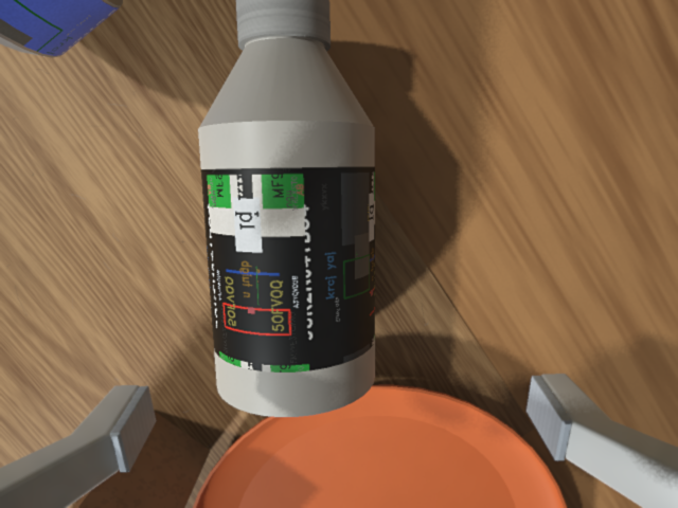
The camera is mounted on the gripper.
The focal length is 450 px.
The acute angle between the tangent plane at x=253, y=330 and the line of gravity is 70°.
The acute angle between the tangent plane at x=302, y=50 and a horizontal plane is 41°.
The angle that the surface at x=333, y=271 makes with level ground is 30°.
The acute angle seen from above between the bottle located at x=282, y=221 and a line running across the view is 89°.
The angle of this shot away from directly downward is 11°.
